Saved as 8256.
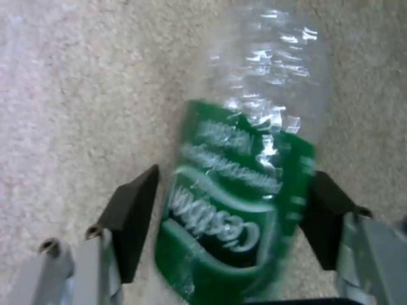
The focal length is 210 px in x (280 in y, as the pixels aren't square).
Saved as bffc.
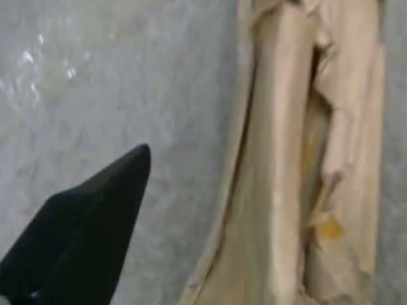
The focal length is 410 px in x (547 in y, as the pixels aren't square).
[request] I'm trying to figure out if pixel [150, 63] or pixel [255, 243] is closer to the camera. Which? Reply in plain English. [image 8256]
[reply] It looks like pixel [255, 243] is nearer.
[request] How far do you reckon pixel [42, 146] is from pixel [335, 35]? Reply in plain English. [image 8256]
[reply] Approximately 19.5 centimetres.
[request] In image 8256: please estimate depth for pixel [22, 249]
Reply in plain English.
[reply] Estimated at 12.1 centimetres.
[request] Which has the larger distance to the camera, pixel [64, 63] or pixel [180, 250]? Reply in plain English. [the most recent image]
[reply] Pixel [64, 63] is further away.
